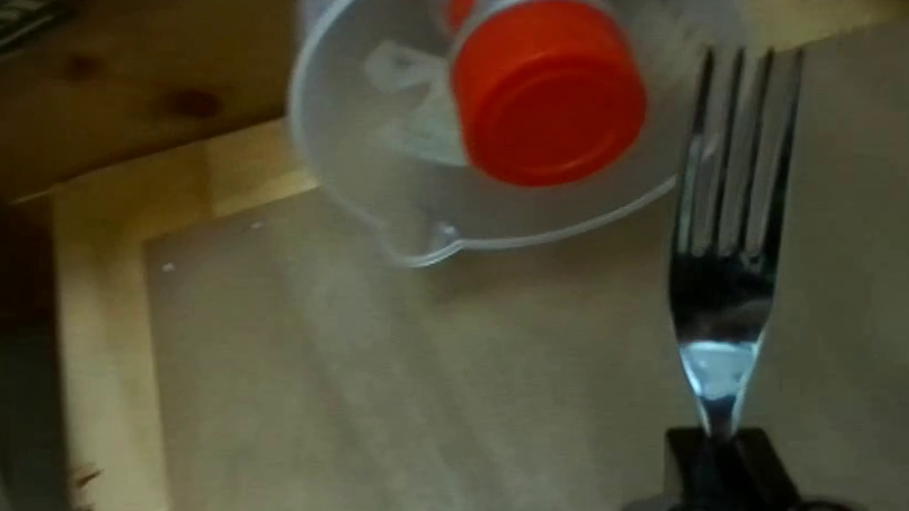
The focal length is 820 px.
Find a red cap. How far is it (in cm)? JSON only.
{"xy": [549, 91], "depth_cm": 21.6}
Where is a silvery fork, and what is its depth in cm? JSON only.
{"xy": [723, 293], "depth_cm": 17.0}
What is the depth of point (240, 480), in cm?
32.0
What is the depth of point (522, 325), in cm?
32.4
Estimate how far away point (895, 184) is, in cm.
32.2
